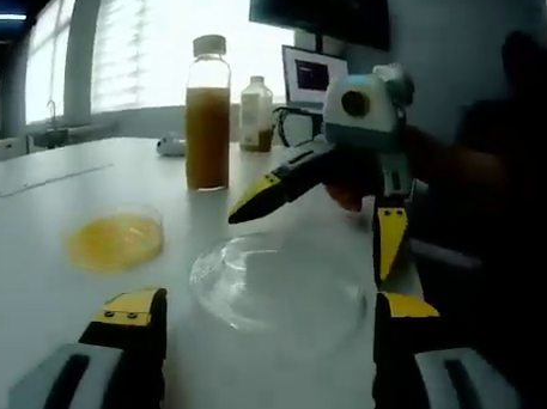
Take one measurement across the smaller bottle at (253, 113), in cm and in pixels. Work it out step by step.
Real size ≈ 9.2 cm
Edge pixels: (239, 113), (272, 113)
Size in the image = 272 - 239 = 33 px
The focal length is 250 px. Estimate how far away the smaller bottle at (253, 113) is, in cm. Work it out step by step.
Distance from the camera = focal length · real size / size in the image = 250 · 9.2 / 33 = 69.7 cm
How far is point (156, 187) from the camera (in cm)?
38.1
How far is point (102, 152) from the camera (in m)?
0.696
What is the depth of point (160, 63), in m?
1.466
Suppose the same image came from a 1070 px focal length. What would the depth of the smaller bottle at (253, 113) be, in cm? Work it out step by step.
Distance from the camera = focal length · real size / size in the image = 1070 · 9.2 / 33 = 298.3 cm
